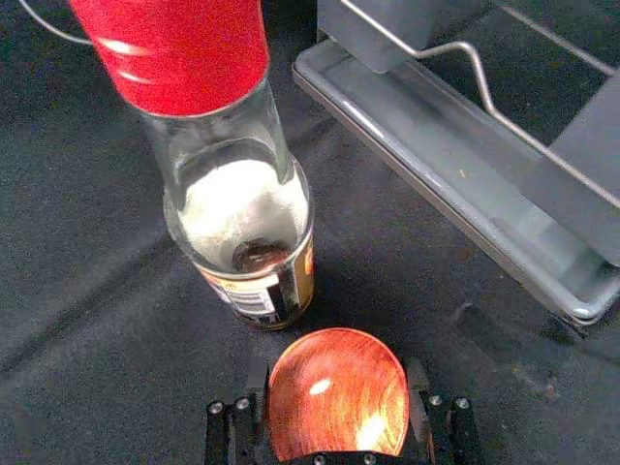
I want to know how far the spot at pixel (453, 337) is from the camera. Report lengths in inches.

7.8 inches

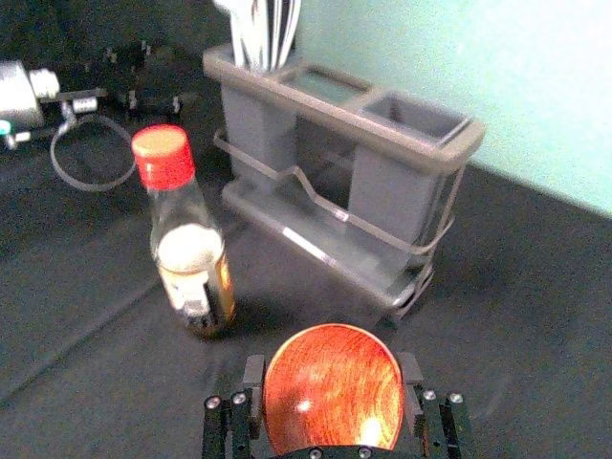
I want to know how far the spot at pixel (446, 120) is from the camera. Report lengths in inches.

10.2 inches

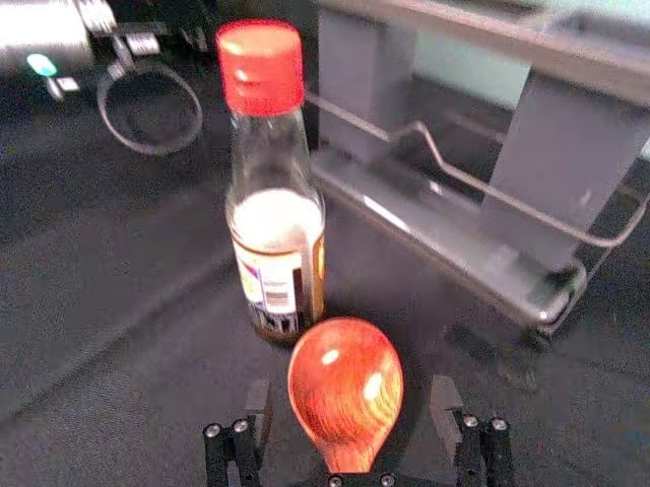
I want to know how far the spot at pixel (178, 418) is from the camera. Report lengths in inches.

8.7 inches

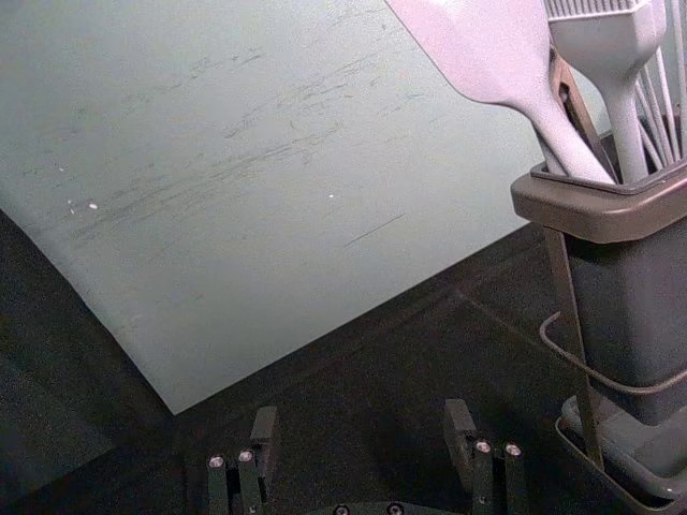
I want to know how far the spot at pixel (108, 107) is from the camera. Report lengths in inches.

21.9 inches

